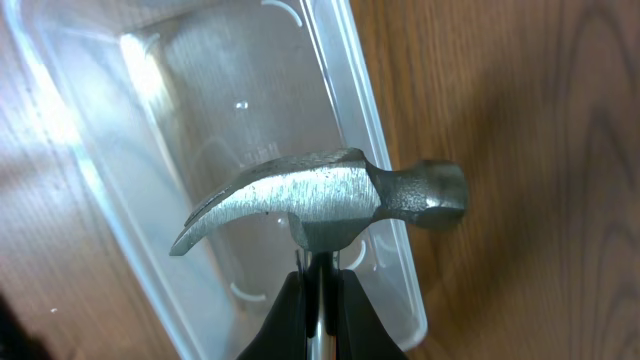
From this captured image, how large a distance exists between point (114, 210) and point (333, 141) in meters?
0.218

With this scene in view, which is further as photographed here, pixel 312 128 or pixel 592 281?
pixel 592 281

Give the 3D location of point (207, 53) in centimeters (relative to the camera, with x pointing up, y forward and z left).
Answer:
(10.9, 28.0, 9.5)

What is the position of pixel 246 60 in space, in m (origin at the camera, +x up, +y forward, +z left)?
(0.104, 0.285, 0.062)

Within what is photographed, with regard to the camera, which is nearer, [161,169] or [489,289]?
[161,169]

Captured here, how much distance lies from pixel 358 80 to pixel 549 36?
0.189m

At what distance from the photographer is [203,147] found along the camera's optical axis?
300mm

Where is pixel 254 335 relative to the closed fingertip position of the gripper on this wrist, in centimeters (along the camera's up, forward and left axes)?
(-13.8, 26.2, 6.9)

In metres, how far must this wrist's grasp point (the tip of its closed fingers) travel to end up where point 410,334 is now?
0.211

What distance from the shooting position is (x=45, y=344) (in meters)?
0.334

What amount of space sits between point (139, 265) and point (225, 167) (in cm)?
13.4

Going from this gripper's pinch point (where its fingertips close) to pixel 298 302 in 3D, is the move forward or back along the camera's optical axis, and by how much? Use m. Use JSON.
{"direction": "back", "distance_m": 0.018}

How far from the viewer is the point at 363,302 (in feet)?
0.249

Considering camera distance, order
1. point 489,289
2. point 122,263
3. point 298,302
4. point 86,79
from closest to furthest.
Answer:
point 298,302 < point 86,79 < point 122,263 < point 489,289

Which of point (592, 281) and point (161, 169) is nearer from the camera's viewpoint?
point (161, 169)

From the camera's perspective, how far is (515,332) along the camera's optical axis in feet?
1.294

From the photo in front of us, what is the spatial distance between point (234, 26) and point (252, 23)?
0.61 inches

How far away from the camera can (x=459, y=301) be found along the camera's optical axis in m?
0.374

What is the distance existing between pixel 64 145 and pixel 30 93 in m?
0.049

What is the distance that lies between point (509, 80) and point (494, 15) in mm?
62

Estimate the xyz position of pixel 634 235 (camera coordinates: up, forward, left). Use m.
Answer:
(-0.066, 0.375, -0.370)

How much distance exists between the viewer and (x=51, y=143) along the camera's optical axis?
0.285 m

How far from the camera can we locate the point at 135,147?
0.294 metres

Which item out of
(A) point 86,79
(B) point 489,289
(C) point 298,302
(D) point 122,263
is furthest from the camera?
(B) point 489,289

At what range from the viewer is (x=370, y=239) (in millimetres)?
341

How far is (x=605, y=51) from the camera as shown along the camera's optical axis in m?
0.315

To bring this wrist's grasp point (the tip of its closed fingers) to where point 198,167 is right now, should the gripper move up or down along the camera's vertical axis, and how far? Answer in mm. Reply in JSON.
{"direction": "up", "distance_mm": 45}
